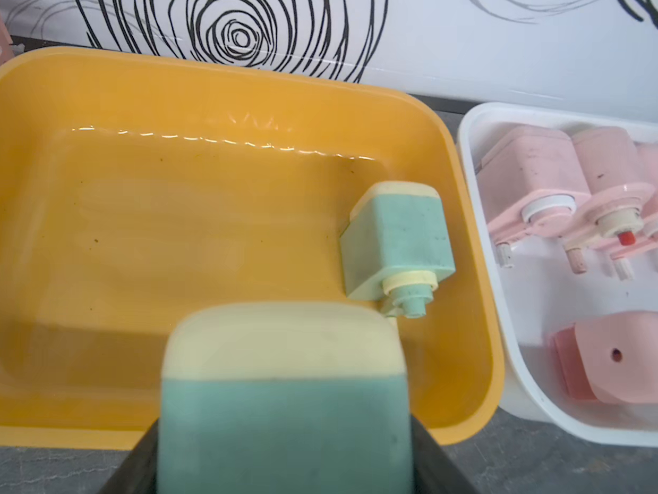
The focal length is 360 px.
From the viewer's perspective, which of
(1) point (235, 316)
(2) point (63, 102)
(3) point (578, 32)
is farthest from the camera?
(3) point (578, 32)

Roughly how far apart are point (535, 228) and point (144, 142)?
340 mm

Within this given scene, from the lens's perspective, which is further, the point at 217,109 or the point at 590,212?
the point at 590,212

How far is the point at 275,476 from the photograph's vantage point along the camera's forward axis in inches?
2.77

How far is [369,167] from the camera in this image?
35.0 centimetres

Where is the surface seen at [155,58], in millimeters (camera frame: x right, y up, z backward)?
(-137, 139, -258)

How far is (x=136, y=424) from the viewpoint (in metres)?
0.193

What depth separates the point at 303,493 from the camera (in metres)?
0.072

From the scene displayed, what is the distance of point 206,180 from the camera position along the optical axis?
0.302 m

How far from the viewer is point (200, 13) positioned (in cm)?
34.4

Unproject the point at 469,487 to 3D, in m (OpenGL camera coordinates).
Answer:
(0.026, -0.042, -0.073)

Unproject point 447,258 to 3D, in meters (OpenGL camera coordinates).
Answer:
(0.075, -0.007, -0.246)

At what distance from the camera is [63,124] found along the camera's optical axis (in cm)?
27.1

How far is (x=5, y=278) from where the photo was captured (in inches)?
8.99

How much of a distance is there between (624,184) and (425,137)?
0.151 m

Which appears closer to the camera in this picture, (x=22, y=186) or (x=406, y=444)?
(x=406, y=444)

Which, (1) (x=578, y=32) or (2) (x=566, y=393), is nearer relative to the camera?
(2) (x=566, y=393)

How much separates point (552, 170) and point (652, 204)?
10.0cm

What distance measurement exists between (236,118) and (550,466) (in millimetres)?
358

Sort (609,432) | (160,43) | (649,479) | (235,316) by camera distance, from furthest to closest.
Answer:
(160,43), (649,479), (609,432), (235,316)

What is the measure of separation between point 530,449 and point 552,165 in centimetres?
20.4

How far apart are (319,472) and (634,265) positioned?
43.9cm

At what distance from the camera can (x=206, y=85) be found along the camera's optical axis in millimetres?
276
